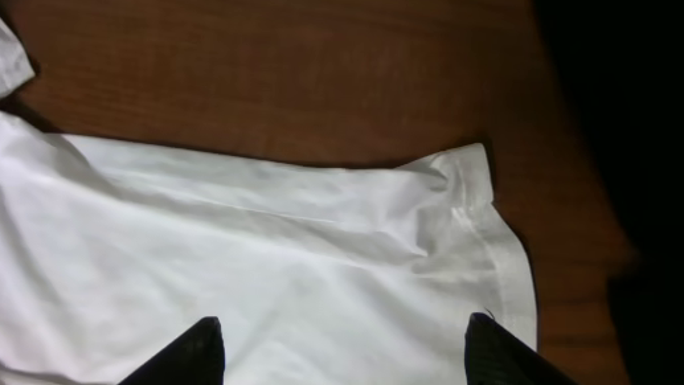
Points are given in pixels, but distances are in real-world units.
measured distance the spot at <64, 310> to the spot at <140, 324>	60 millimeters
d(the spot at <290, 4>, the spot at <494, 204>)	197 millimeters
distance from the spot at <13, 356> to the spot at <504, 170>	364 millimeters
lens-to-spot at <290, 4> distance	305 millimeters
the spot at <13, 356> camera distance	303 millimeters
